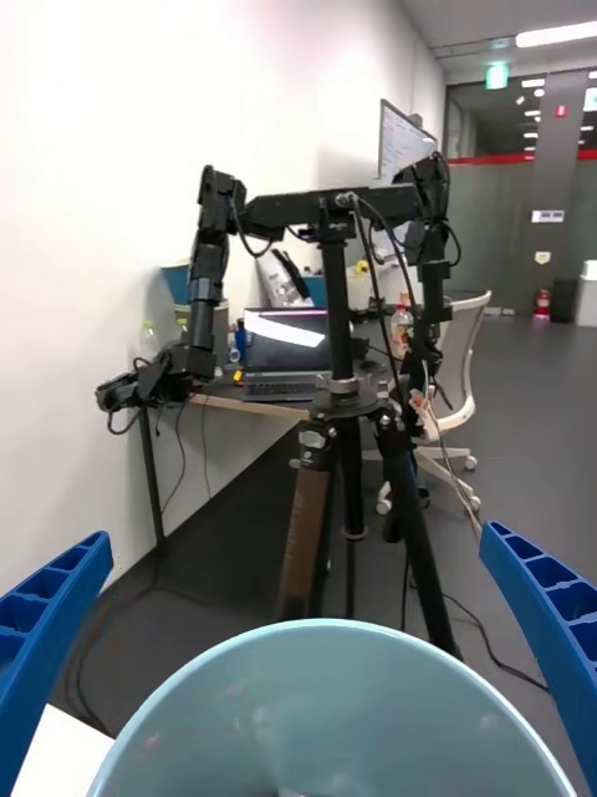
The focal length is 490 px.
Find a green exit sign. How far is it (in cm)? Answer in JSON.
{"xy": [496, 76], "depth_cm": 528.0}
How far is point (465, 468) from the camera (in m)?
2.546
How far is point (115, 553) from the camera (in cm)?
173.9
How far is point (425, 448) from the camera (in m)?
2.495
